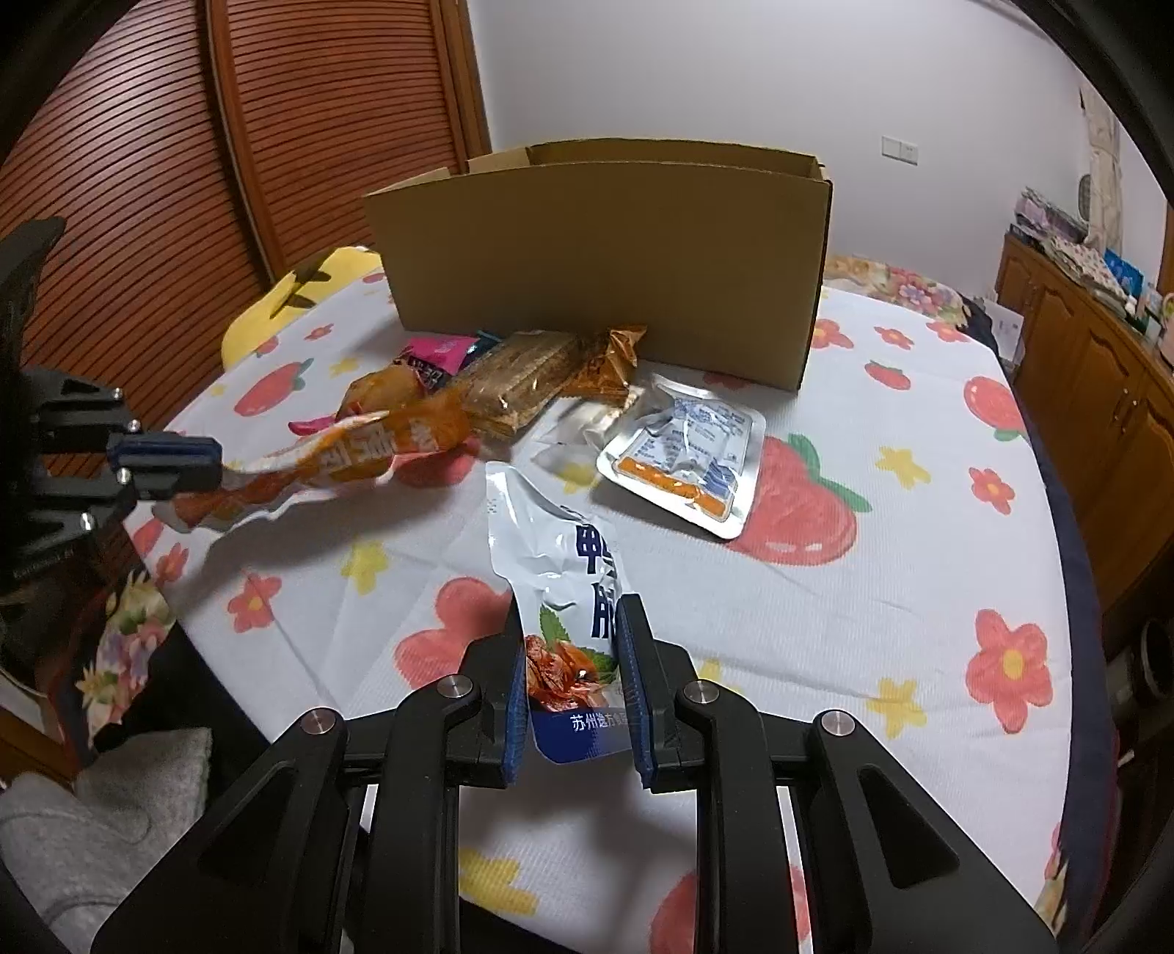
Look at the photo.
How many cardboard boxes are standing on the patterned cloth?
One
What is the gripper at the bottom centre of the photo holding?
A white and blue food pouch
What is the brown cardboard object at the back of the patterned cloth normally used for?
Storing or shipping items
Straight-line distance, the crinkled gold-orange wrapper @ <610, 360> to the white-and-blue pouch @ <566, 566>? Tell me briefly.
roughly 13.8 centimetres
